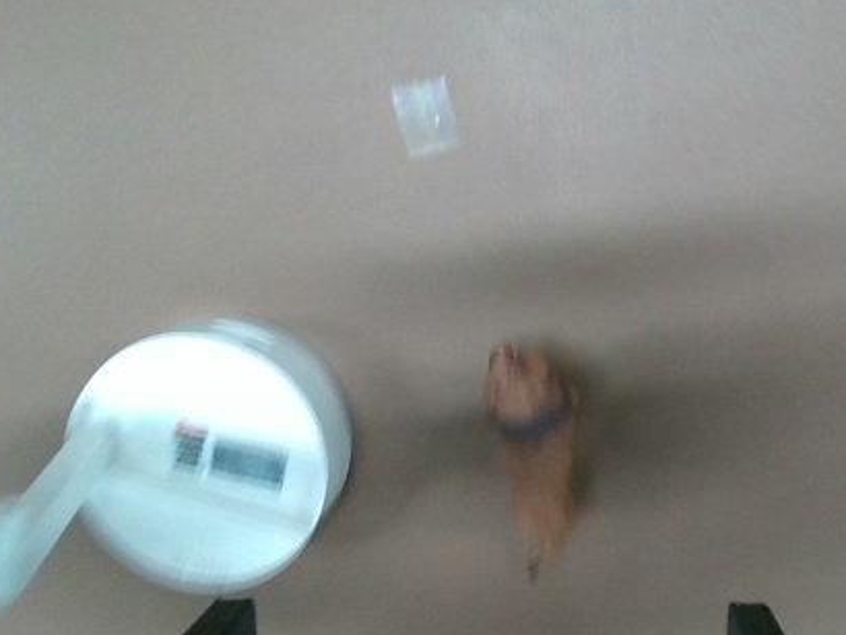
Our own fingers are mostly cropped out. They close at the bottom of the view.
- How far ahead of the fingertips is the lion statue at pixel 539,471, measured along the gripper's pointing direction?
1) 0.153m
2) 0.051m
3) 0.089m
- 1)
- left/right distance from the fingertips to the lion statue at pixel 539,471
- Right 0.008m.
